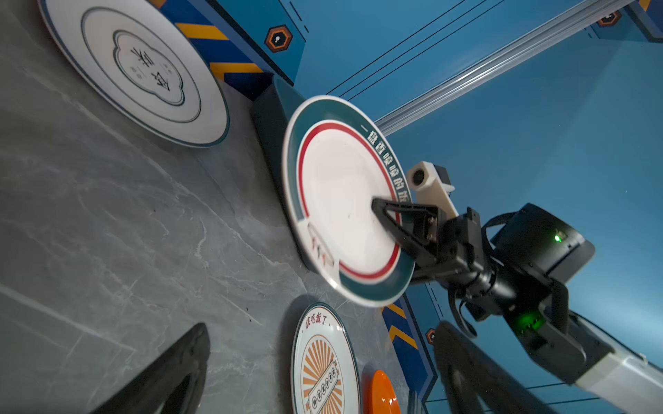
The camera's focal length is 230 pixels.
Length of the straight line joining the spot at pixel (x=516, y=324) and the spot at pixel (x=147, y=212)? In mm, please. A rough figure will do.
approx. 389mm
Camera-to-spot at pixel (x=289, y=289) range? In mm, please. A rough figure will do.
approx. 333mm
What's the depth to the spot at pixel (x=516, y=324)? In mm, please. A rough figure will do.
approx. 257mm
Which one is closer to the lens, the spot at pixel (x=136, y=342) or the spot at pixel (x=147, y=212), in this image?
the spot at pixel (x=136, y=342)
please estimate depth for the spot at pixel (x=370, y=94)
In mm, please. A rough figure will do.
approx. 605mm
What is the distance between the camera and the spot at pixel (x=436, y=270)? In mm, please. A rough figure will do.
approx. 229mm
